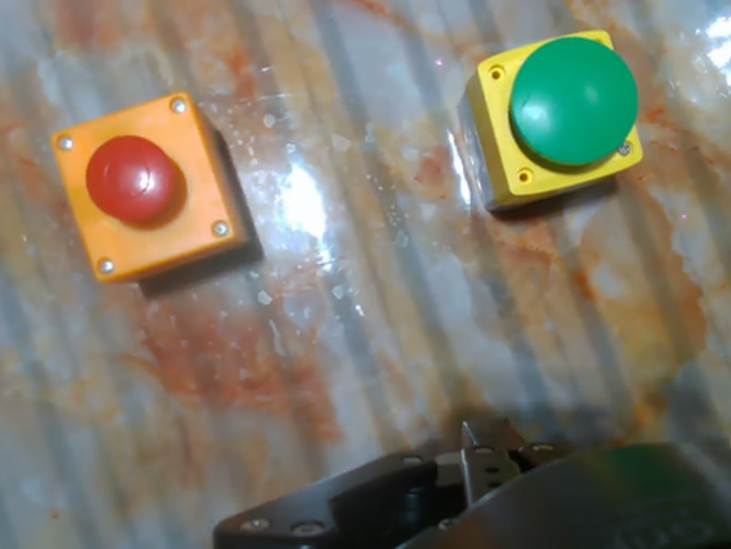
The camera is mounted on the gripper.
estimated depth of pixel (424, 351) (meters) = 0.407
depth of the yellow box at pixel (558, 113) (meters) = 0.325
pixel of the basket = Not found
